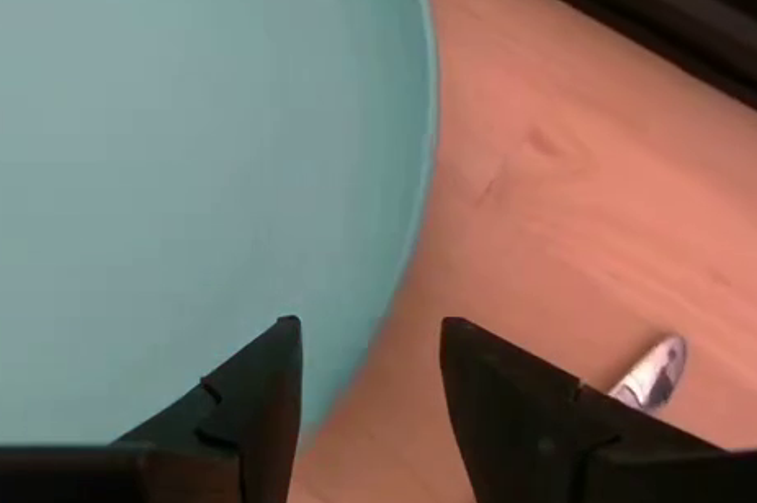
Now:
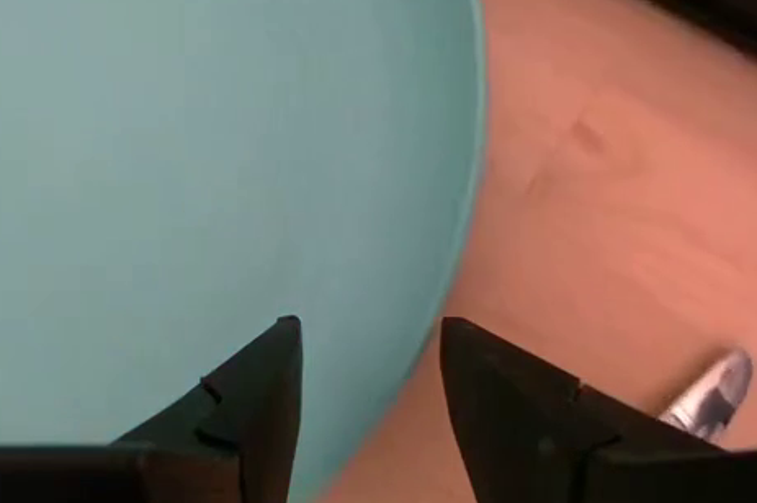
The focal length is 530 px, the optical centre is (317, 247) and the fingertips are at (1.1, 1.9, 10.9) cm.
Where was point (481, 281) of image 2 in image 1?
[440, 274]
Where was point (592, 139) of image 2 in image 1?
[548, 144]
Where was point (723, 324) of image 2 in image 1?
[663, 310]
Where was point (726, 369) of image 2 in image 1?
[671, 353]
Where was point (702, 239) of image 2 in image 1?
[645, 234]
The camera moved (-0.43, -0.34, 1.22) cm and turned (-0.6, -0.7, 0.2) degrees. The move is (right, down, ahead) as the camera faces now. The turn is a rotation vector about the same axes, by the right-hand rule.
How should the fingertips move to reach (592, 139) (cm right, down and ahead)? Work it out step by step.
In image 1: (548, 144)
Lens distortion: small
With the camera's turn undone = (548, 144) rotated by (0.6, 0.7, -0.2) degrees = (556, 137)
Shift in x = 556 − 592 = -36 px
Pixels from centre = 556 − 317 = 239 px
Depth = (focal length × move right − pixels from centre × move ahead) / shift = (530 × (-0.43) − 239 × 1.22) / (-36) = (-227.9 − 291.58) / (-36) = -519.48 / (-36) = 14.4 cm
Right of the camera = (x − centre x) × depth / focal length = (592 − 317) × 14.4 / 530 = 7.5 cm
Down from the camera = (y − centre y) × depth / focal length = (139 − 247) × 14.4 / 530 = -2.9 cm
From the fingertips = (right, down, depth) − fingertips = (7.5, -2.9, 14.4) − (1.1, 1.9, 10.9) = (6.4, -4.8, 3.5) cm
Would the fingertips close on that exact spot? no
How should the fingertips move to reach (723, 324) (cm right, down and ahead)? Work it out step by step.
In image 1: (663, 310)
Lens distortion: small
With the camera's turn undone = (663, 310) rotated by (0.6, 0.7, -0.2) degrees = (672, 304)
Shift in x = 672 − 723 = -51 px
Pixels from centre = 672 − 317 = 355 px
Depth = (focal length × move right − pixels from centre × move ahead) / shift = (530 × (-0.43) − 355 × 1.22) / (-51) = (-227.9 − 433.1) / (-51) = -661 / (-51) = 13.0 cm
Right of the camera = (x − centre x) × depth / focal length = (723 − 317) × 13.0 / 530 = 10.0 cm
Down from the camera = (y − centre y) × depth / focal length = (324 − 247) × 13.0 / 530 = 1.9 cm
From the fingertips = (right, down, depth) − fingertips = (10.0, 1.9, 13.0) − (1.1, 1.9, 10.9) = (8.9, 0.0, 2.1) cm
Would the fingertips close on that exact spot? no
